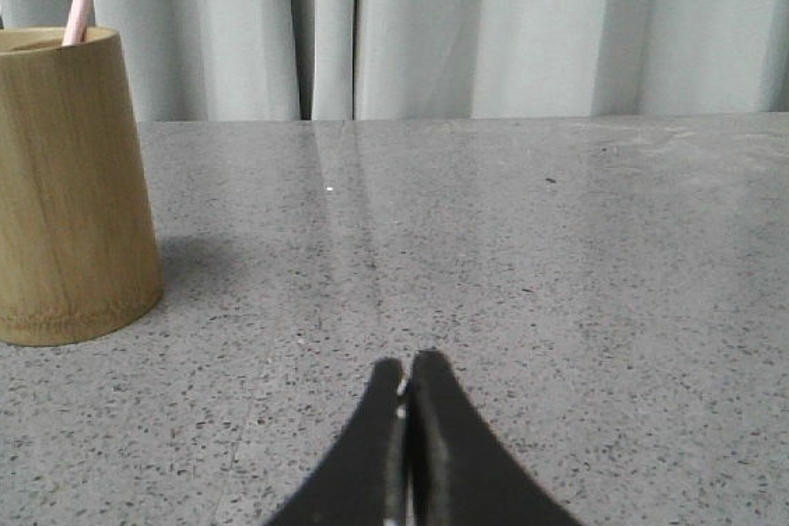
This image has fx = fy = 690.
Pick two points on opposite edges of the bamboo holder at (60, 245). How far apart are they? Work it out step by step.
Real size ≈ 14.9 cm
Opposite edges: (21, 29), (76, 340)
Size in the image = √((76 − 21)² + (340 − 29)²) = 316 px
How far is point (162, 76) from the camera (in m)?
0.690
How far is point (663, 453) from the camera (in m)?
0.241
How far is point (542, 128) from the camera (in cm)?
64.0
